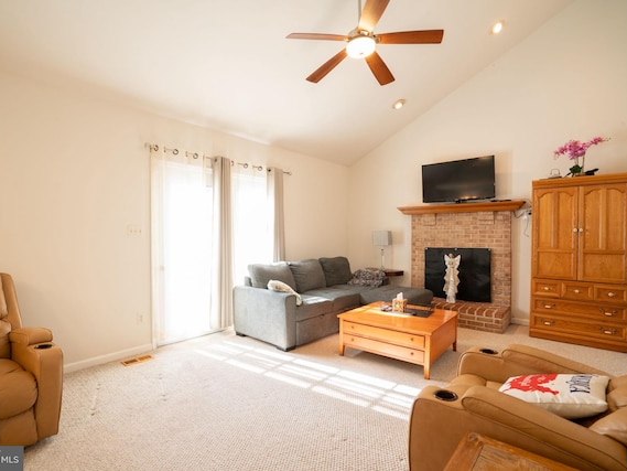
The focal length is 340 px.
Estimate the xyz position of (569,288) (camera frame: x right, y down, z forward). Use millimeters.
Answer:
(3048, 632, 4156)

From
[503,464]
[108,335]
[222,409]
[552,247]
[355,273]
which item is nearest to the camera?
[503,464]

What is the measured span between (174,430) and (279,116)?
379cm

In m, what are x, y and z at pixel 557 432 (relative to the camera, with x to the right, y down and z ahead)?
(0.89, 0.73, 1.28)

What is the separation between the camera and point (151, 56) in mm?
3072

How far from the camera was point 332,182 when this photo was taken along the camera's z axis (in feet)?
21.3

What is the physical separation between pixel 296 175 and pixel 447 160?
2.50m

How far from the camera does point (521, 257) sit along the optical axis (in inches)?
198

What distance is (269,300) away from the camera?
395 centimetres

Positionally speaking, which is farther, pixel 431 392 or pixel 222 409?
pixel 222 409

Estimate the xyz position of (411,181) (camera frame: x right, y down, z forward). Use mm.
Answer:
(1724, -954, 6028)

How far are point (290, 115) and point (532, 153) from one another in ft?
11.4

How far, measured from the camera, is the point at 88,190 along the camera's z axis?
3254 millimetres

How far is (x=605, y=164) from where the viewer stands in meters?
4.40

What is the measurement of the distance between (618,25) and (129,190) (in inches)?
244

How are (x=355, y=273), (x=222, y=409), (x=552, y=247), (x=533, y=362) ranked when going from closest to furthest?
(x=533, y=362), (x=222, y=409), (x=552, y=247), (x=355, y=273)

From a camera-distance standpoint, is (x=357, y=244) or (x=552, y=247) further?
(x=357, y=244)

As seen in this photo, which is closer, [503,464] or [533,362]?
[503,464]

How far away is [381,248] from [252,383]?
3959 mm

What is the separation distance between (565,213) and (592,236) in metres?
0.37

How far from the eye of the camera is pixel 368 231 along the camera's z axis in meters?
6.56

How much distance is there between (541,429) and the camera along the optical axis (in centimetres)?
130

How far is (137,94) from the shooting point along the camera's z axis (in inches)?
135
